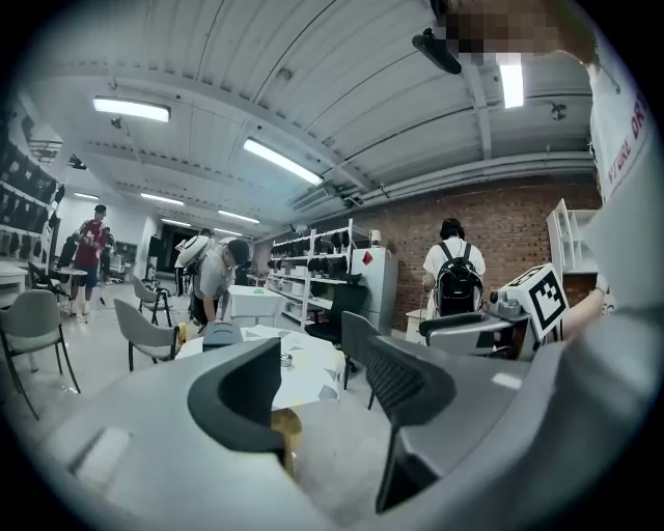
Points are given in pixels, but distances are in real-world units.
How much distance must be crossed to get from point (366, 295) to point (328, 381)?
1.631 meters

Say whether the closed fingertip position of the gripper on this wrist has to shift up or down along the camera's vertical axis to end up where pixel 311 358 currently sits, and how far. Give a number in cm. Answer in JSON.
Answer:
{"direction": "down", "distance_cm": 35.5}

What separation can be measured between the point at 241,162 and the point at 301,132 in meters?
1.408

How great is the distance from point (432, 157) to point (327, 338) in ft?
9.522

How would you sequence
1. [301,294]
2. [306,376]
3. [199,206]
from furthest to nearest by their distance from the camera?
1. [199,206]
2. [301,294]
3. [306,376]

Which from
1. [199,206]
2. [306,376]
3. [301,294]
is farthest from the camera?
[199,206]

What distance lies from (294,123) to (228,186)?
2.027m

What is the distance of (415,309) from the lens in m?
2.128

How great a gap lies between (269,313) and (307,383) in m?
1.410

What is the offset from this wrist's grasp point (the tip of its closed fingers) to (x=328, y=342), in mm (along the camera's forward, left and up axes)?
(684, 3, -388)

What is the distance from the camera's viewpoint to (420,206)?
2251 millimetres

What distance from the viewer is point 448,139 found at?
1.446 meters

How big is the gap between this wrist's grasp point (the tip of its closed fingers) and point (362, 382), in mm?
1865

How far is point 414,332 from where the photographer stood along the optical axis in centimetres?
158.5

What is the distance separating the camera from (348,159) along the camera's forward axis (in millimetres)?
2222

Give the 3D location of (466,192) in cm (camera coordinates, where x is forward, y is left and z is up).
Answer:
(174.2, -205.2, 103.0)

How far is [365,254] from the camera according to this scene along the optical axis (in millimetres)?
2177

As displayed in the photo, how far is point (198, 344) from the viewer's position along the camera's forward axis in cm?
50.0

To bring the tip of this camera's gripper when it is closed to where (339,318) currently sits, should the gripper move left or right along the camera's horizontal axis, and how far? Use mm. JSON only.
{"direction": "right", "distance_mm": 154}

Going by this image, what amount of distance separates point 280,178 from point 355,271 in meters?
2.400

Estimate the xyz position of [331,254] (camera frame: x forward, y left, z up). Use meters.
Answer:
(2.678, -0.070, 0.127)

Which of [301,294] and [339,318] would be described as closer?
[339,318]

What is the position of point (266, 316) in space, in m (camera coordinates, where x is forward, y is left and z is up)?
(1.665, 0.700, -0.630)

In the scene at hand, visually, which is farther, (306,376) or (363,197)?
(363,197)

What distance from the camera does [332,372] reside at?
0.504 m

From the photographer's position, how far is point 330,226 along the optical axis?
3730mm

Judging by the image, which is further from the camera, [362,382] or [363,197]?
[363,197]
